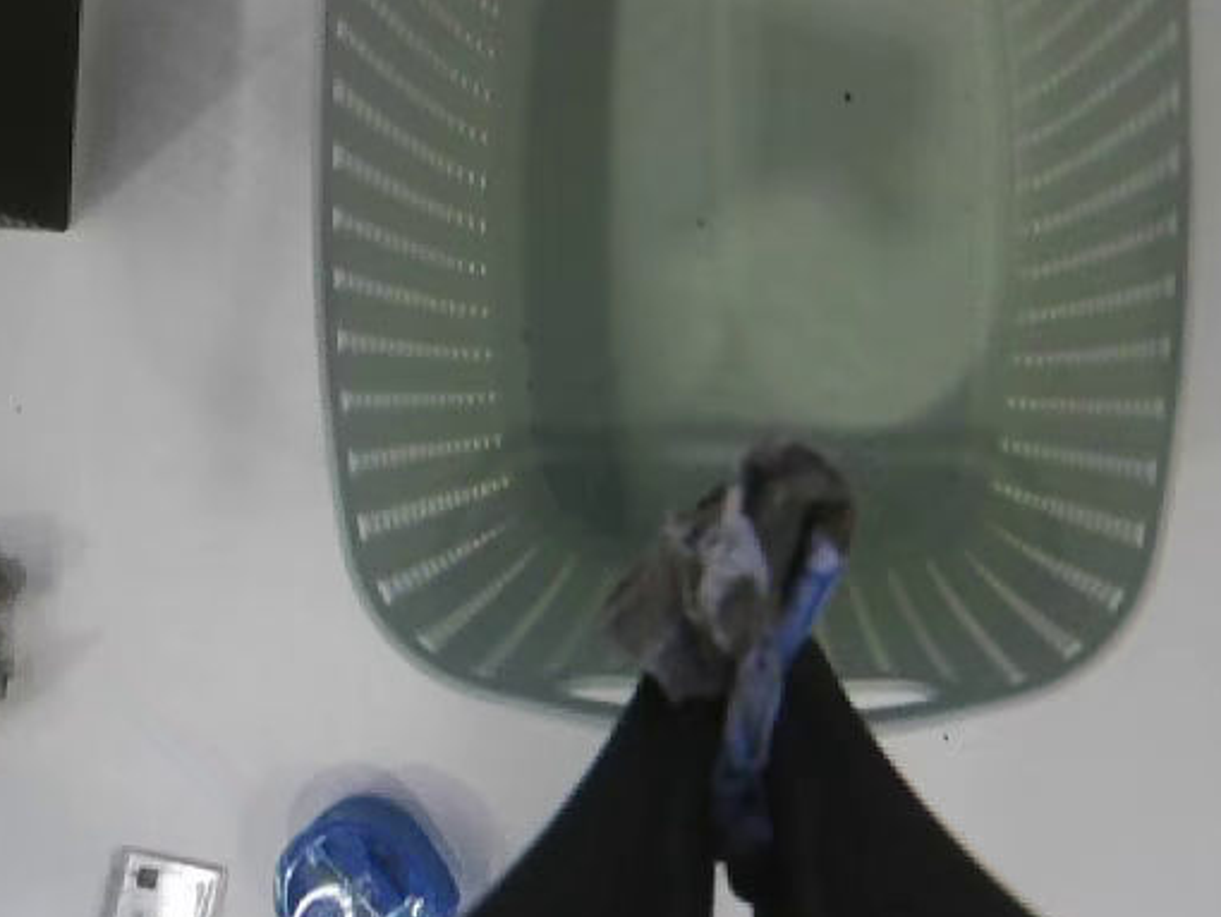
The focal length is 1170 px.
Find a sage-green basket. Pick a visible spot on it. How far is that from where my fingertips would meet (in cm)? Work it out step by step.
Where the fingertips would meet: pixel (728, 672), depth ≈ 12.1 cm
Sage-green basket: pixel (424, 377), depth ≈ 25.7 cm
Forward = object depth - fingertip depth = 25.7 - 12.1 = 13.6 cm
Right of the fingertips ≈ -6.8 cm
Down from the fingertips ≈ -3.6 cm
Total distance = sqrt(forward^2 + right^2 + down^2) = sqrt(13.6^2 + (-6.8)^2 + (-3.6)^2) = 15.6 cm
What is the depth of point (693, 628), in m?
0.10
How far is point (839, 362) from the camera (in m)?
0.30
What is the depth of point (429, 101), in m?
0.27
